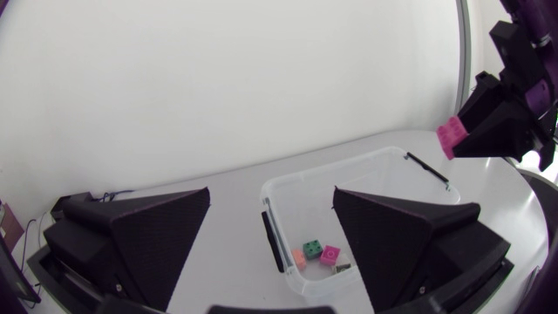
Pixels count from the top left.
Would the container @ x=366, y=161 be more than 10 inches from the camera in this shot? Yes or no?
Yes
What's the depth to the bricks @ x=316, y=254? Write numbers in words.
Thirteen inches
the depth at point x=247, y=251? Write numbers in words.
Fifteen inches
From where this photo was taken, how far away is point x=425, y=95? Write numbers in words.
Thirty-two inches
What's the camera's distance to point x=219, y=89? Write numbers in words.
Twenty-two inches
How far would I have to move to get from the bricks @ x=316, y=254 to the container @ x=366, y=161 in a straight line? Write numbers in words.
Eight inches
